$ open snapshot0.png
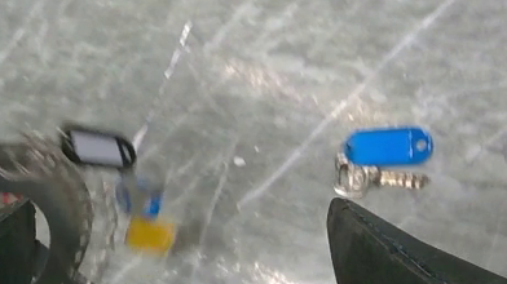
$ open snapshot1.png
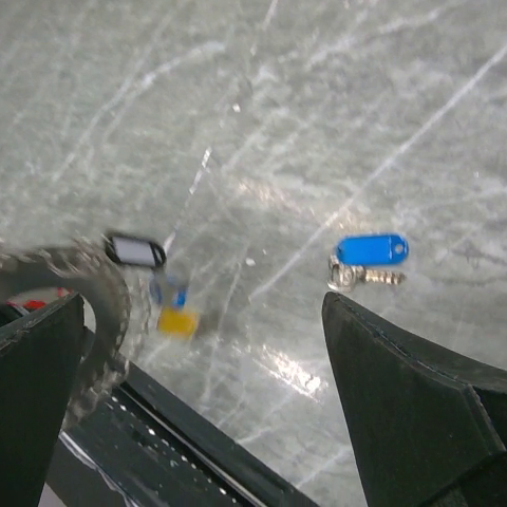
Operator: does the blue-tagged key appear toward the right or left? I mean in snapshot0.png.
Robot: right
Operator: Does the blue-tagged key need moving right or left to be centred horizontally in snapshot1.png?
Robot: left
